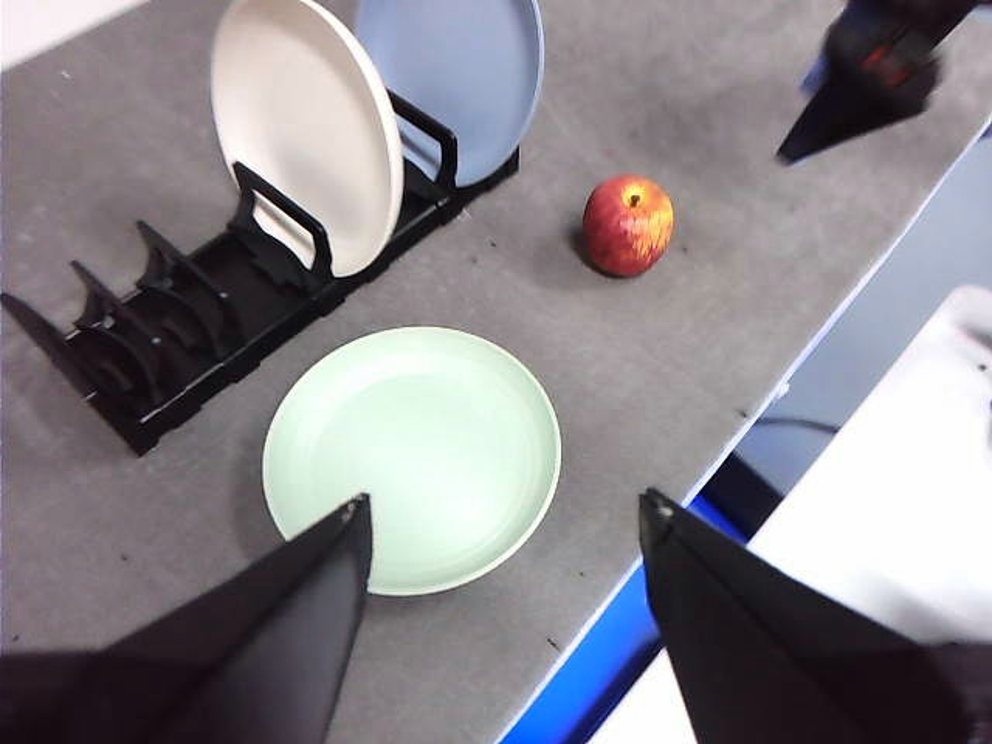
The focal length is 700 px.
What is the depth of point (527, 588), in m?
0.455
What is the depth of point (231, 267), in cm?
58.3
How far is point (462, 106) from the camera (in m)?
0.594
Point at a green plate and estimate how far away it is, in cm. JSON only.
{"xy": [425, 419], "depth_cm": 51.1}
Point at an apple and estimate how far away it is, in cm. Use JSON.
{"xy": [628, 220], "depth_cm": 54.5}
